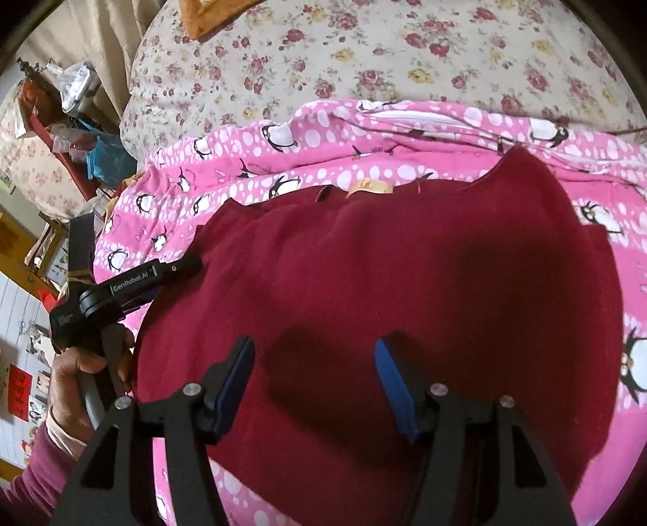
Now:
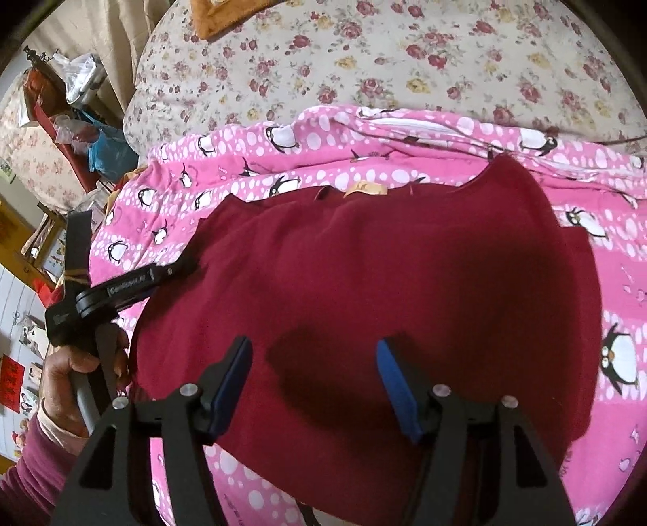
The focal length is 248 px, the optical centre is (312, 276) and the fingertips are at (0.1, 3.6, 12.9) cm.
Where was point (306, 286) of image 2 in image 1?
[307, 289]
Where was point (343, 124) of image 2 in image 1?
[343, 119]
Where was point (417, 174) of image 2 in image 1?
[424, 170]
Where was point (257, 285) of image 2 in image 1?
[258, 288]
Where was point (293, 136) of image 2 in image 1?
[291, 134]
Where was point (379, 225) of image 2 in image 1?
[384, 224]
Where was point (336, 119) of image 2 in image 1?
[335, 114]
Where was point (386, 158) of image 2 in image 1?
[390, 153]
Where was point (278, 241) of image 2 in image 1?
[279, 245]
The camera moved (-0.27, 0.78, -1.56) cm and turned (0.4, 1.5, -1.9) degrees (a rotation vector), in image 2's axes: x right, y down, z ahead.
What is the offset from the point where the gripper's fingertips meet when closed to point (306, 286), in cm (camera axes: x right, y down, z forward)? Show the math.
Match in image 1: (307, 289)
Lens distortion: small
With the camera's turn undone = (307, 289) rotated by (-0.4, -1.5, 1.9) degrees = (300, 290)
Disparity in x = 300 - 306 = -6 px, too small to triangulate
Depth: about 17.3 cm
Right of the camera = (x - centre x) * depth / focal length = (306 - 312) * 17.3 / 248 = -0.4 cm
Down from the camera = (y - centre y) * depth / focal length = (286 - 276) * 17.3 / 248 = 0.7 cm
From the fingertips = (right, down, depth) - fingertips = (-0.4, 0.7, 17.3) - (0.1, 3.6, 12.9) = (-0.5, -2.9, 4.4) cm
Is that point where the fingertips would close? no
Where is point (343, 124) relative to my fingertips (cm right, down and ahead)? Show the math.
Match in image 1: (343, 119)
Lens distortion: too large to triangulate
Depth: about 25.3 cm
Right of the camera: about 3.7 cm
Down from the camera: about -18.0 cm
From the fingertips = (right, down, depth) - fingertips = (3.7, -18.0, 25.3) - (0.1, 3.6, 12.9) = (3.6, -21.6, 12.4) cm
Is that point where the fingertips would close? no
